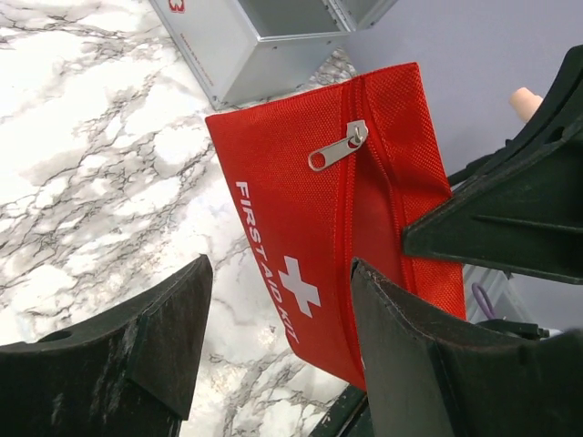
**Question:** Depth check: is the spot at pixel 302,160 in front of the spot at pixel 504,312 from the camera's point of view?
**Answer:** Yes.

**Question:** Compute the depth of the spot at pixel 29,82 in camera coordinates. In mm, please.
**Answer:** Around 331 mm.

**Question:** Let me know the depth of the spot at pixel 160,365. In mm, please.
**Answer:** Around 94 mm.

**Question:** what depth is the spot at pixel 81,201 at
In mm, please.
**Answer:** Around 321 mm.

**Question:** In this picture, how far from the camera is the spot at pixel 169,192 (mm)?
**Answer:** Around 369 mm.

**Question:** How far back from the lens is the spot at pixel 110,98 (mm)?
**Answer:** Around 369 mm.

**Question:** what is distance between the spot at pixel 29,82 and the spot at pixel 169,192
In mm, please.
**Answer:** Around 160 mm.

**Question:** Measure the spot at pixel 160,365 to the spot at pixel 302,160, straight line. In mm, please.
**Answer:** Around 102 mm.

